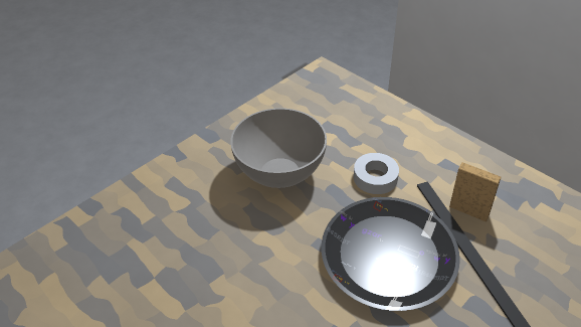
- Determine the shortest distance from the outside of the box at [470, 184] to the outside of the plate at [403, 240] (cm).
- approximately 3.5 centimeters
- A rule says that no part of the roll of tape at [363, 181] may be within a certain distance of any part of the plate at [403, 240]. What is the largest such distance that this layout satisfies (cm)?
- approximately 1.8 centimeters
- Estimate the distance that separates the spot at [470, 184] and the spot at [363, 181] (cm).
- approximately 14.3 centimeters
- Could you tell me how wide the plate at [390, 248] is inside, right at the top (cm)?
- approximately 16.0 centimeters
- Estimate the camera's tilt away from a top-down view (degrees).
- approximately 45°
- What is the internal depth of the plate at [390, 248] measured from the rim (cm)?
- approximately 1.1 centimeters
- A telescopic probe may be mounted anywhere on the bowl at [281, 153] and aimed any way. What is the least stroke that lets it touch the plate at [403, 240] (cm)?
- approximately 6.1 centimeters
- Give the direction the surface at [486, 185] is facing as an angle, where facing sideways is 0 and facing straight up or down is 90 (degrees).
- approximately 1°
